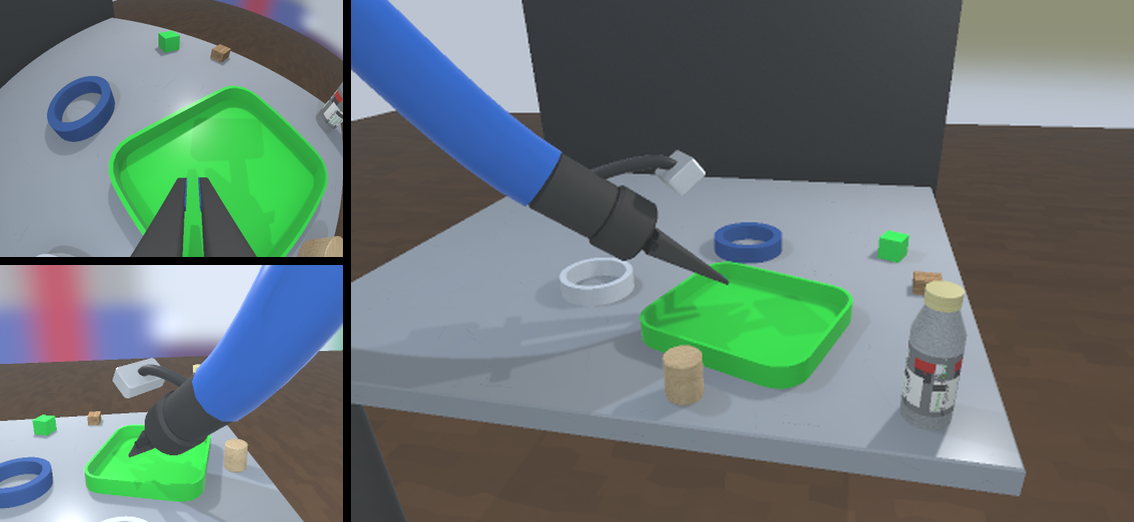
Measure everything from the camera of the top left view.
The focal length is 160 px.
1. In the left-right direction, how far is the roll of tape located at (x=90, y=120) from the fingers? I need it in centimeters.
12 centimeters to the left, approximately.
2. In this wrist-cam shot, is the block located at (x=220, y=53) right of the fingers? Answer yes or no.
yes
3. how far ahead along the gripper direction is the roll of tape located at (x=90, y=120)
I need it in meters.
I'd say 0.05 meters.
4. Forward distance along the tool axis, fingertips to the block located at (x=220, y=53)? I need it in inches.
8 inches.
